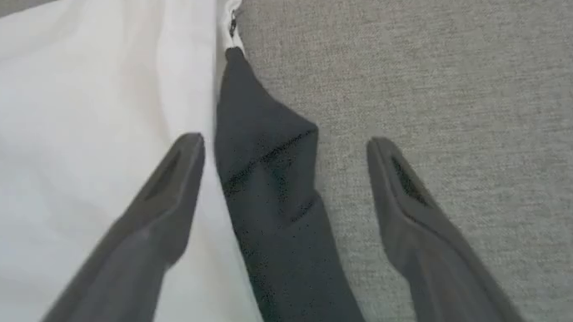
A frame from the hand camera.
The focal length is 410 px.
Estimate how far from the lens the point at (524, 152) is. about 14.2 cm
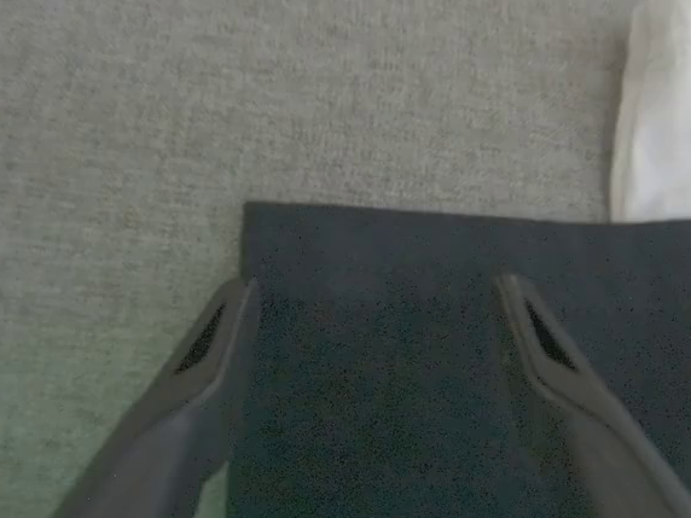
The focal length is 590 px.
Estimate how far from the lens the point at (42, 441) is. about 10.4 cm
